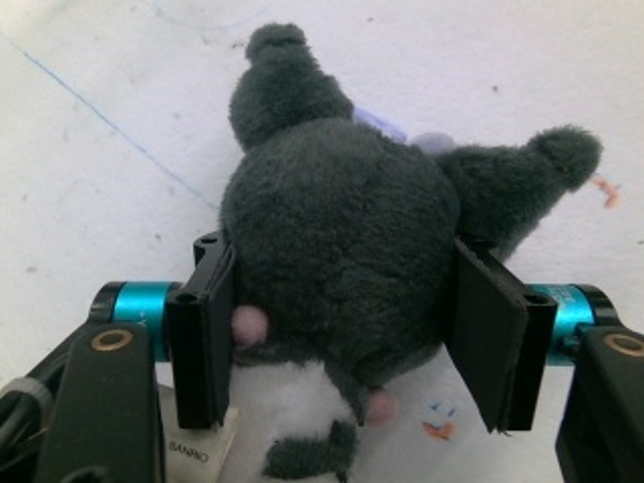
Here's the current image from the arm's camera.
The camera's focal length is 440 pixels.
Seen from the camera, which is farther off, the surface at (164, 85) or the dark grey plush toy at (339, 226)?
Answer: surface at (164, 85)
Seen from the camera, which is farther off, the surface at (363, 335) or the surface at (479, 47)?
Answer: surface at (479, 47)
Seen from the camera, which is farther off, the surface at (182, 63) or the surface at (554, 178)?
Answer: surface at (182, 63)
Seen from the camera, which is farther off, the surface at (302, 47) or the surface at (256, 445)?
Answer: surface at (302, 47)
